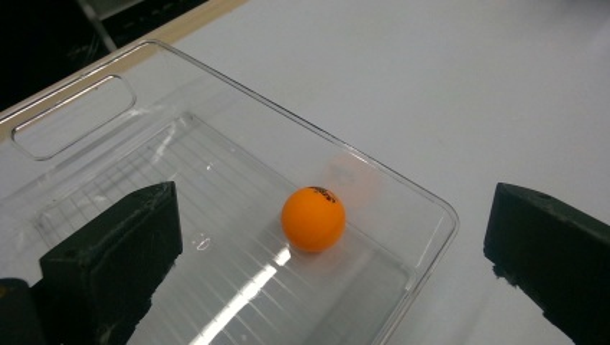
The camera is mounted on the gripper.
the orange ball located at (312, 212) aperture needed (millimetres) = 38
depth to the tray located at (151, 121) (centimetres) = 30.8
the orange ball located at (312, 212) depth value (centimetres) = 18.4
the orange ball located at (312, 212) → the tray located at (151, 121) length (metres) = 0.213
